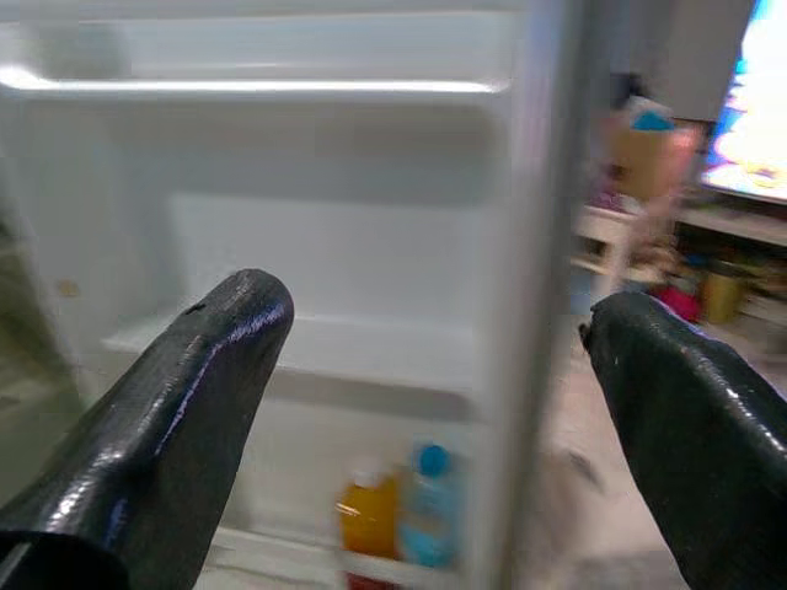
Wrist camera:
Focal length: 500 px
Edge to edge, the yellow bottle at (367, 507) spans 59 mm.
The yellow bottle at (367, 507) has a depth from the camera of 460 mm.
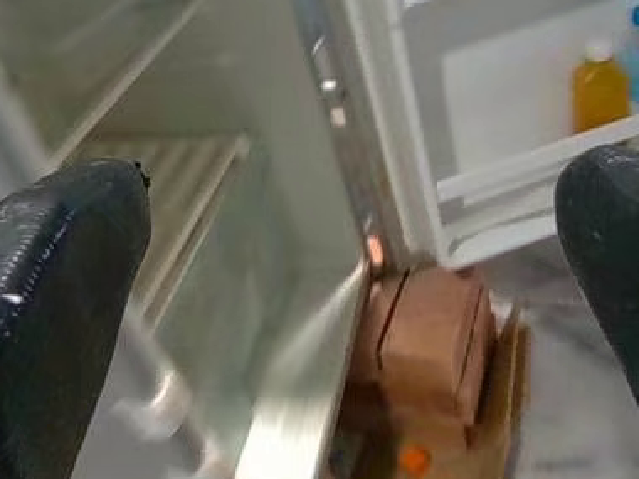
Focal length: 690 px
The yellow bottle at (602, 83) has a depth from the camera of 757 mm.
